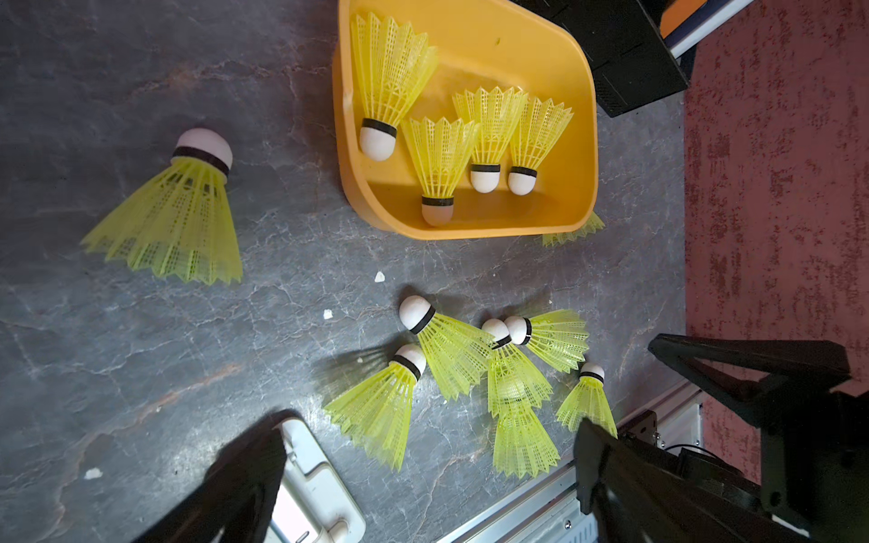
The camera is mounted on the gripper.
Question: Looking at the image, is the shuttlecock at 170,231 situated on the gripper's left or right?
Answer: left

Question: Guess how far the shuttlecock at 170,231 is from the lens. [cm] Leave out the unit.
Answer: 13.9

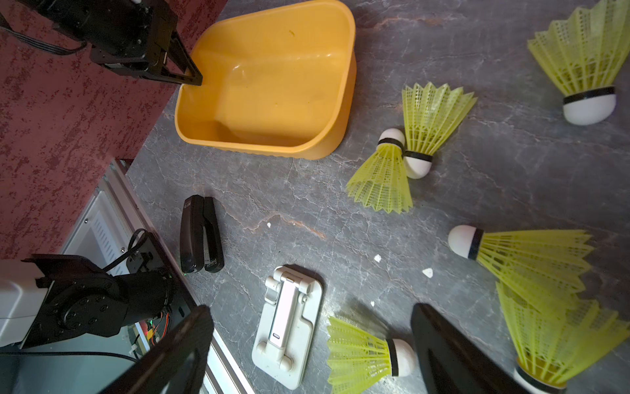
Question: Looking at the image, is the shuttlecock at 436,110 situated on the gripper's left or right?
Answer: right

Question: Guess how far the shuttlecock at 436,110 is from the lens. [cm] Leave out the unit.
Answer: 20.9

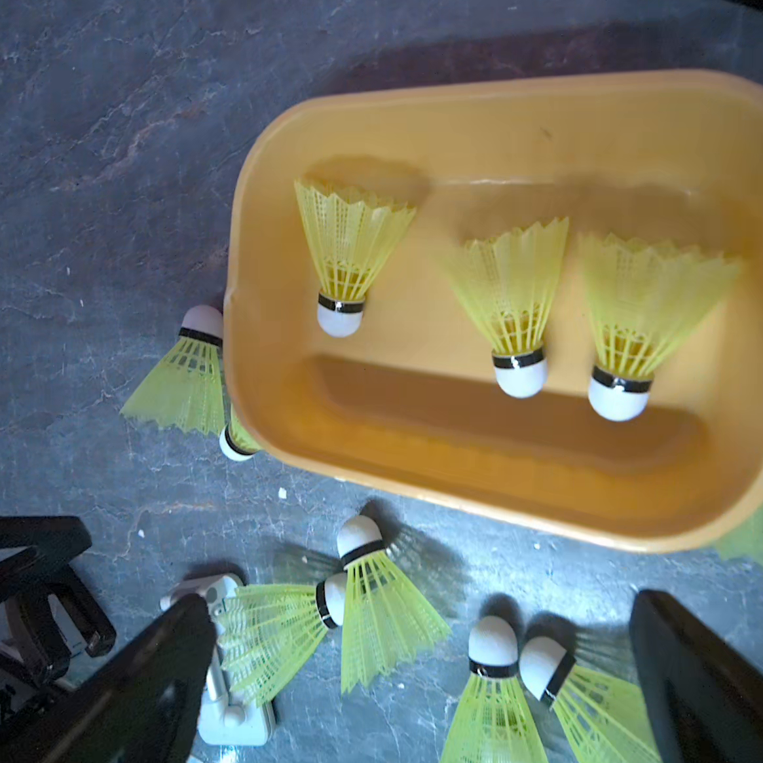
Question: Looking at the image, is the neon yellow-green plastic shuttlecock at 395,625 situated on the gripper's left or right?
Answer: left

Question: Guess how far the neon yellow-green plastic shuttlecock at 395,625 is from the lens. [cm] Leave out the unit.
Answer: 22.9

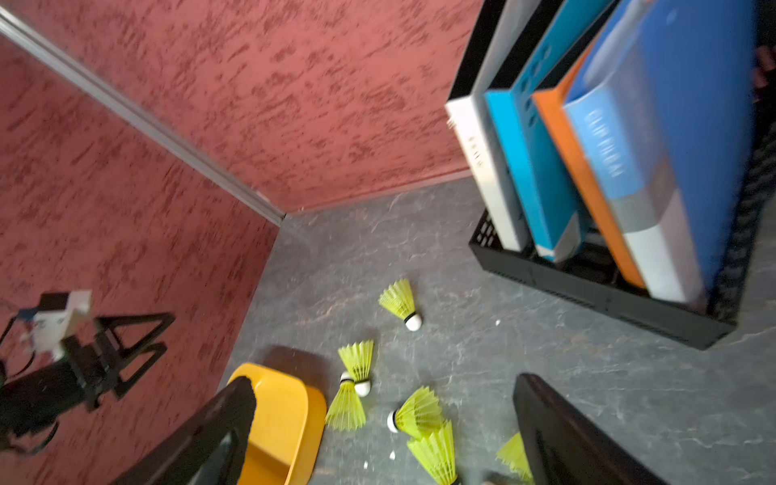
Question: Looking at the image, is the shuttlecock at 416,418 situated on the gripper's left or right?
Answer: right

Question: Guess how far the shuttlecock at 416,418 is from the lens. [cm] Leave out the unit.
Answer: 38.0

